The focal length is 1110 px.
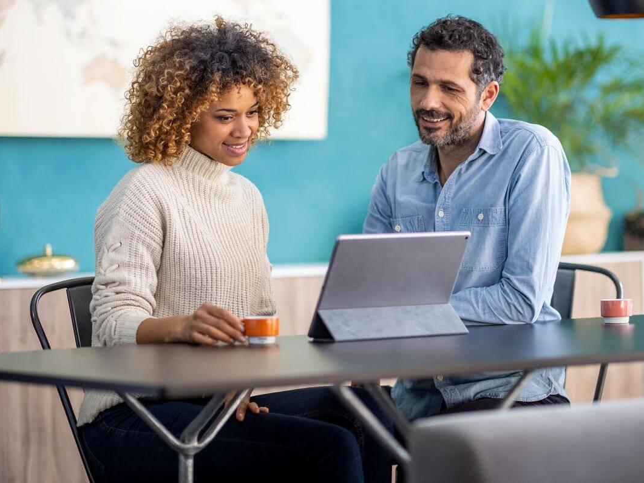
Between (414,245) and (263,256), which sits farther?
(263,256)

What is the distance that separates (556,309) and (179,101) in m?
1.08

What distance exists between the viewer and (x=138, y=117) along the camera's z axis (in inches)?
93.3

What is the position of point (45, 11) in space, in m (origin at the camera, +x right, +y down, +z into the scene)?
(-0.93, -0.77, 3.76)

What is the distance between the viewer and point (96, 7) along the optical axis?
382 cm

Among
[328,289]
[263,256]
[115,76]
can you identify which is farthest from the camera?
[115,76]

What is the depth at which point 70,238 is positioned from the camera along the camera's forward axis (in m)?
3.88

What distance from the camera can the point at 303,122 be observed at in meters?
4.16

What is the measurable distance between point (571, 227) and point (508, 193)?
1.91 metres

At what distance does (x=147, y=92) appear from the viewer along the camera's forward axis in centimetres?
237

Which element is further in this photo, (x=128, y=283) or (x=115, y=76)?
(x=115, y=76)

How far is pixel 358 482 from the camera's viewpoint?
1.99 metres

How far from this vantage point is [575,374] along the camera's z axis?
13.7ft

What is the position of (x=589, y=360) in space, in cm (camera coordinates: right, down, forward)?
(41, 18, 168)

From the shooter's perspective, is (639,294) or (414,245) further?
(639,294)

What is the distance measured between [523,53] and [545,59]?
156 mm

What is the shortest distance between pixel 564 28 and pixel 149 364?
343cm

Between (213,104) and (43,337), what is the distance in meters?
0.60

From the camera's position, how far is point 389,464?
2.34 meters

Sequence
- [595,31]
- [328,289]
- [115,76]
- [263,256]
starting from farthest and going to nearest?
[595,31]
[115,76]
[263,256]
[328,289]

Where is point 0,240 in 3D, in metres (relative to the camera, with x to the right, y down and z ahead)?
(-1.08, 0.00, 3.79)

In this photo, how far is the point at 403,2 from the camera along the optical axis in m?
4.37

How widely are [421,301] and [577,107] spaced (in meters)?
2.75
